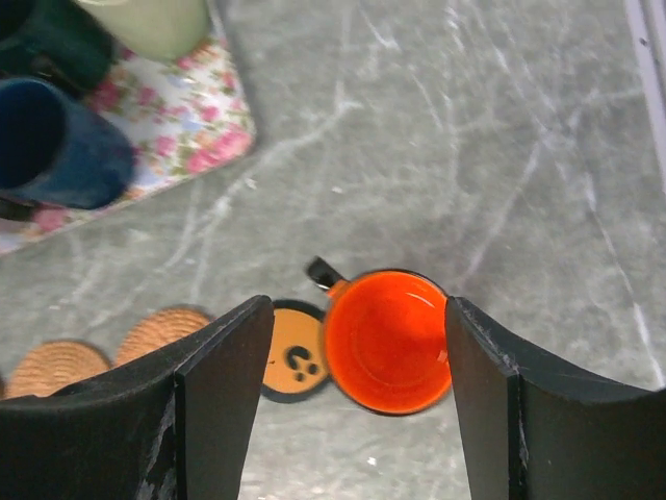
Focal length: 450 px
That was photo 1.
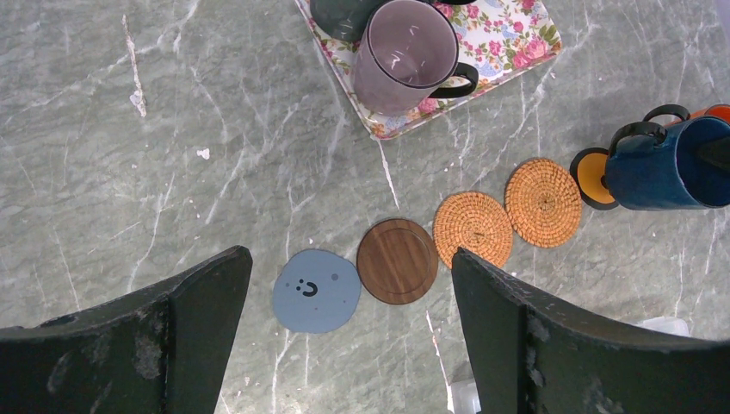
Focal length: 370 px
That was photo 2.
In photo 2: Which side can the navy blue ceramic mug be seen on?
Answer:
right
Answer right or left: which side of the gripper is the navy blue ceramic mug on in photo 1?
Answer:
left
